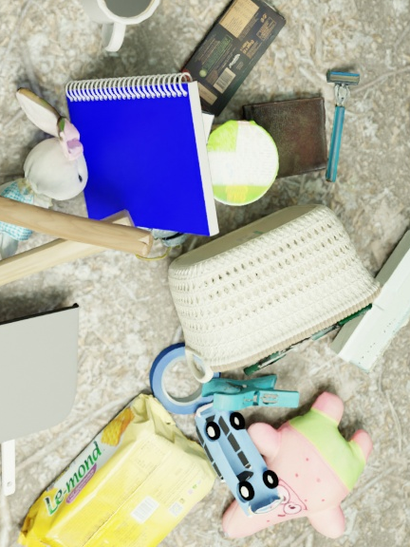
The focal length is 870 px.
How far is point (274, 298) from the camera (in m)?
0.991
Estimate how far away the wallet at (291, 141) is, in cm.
110.8
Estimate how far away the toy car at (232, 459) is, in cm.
111.6
